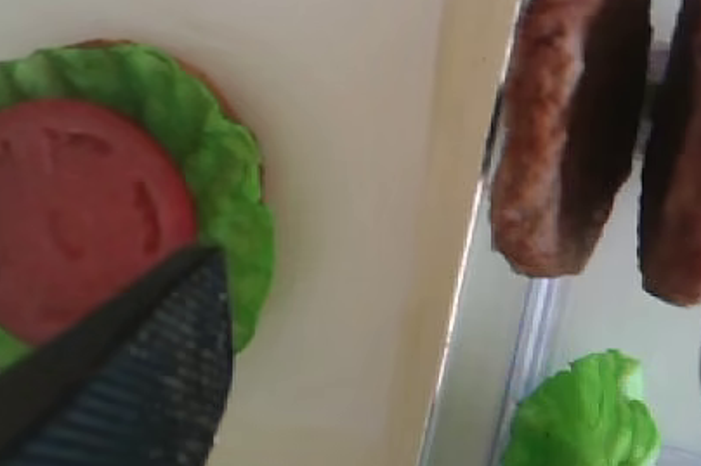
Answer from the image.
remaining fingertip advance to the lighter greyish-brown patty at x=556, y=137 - 6 cm
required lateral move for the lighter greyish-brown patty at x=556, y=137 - right
